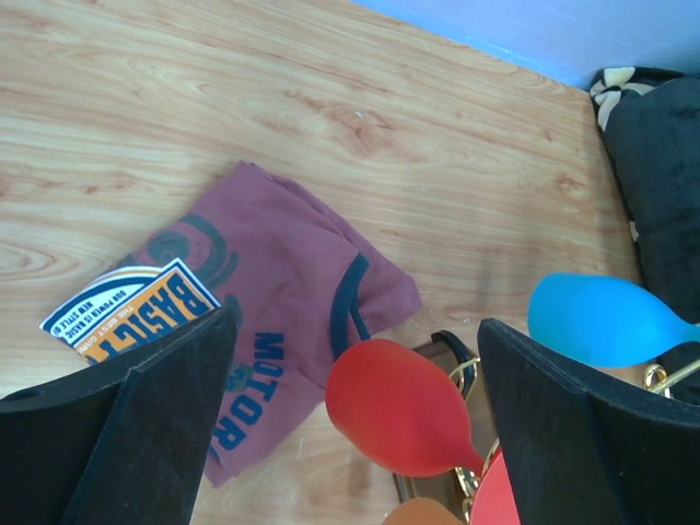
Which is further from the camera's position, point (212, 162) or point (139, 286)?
point (212, 162)

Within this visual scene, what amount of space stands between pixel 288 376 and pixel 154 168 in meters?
0.227

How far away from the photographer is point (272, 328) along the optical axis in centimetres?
39.5

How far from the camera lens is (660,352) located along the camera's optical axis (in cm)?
31.9

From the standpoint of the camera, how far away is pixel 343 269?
0.418m

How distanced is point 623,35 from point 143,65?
0.558 m

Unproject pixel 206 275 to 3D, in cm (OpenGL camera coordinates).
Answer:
(-13.2, -0.8, -37.5)

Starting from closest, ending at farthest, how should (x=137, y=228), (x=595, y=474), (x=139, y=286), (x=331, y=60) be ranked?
(x=595, y=474)
(x=139, y=286)
(x=137, y=228)
(x=331, y=60)

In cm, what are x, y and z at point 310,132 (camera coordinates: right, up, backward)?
(-5.0, 14.2, -45.4)

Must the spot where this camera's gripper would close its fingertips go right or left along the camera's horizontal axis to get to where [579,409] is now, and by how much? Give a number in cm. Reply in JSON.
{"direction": "right", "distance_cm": 4.3}

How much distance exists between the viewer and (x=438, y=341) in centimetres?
46.8

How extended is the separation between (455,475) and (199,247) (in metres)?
0.356

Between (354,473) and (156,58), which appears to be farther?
(354,473)

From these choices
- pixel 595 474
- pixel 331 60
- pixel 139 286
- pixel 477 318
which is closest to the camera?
pixel 595 474

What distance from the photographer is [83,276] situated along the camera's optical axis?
1.189 feet

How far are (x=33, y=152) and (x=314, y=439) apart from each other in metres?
0.362

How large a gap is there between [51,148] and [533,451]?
42.5 centimetres

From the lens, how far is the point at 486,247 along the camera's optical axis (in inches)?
20.95

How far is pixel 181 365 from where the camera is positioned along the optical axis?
0.341 feet

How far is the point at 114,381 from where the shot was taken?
82 millimetres

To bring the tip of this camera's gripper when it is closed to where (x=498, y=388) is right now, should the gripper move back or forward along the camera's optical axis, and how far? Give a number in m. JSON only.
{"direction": "back", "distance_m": 0.023}

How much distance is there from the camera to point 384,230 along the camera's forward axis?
18.86 inches

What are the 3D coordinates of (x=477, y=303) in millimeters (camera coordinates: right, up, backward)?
(147, -45, -520)

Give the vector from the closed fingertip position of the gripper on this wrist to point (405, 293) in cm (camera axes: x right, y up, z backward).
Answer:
(5.3, -1.1, -31.0)

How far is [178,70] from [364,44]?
210 mm

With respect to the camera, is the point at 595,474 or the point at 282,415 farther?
the point at 282,415

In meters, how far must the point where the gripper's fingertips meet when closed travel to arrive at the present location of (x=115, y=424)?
0.085
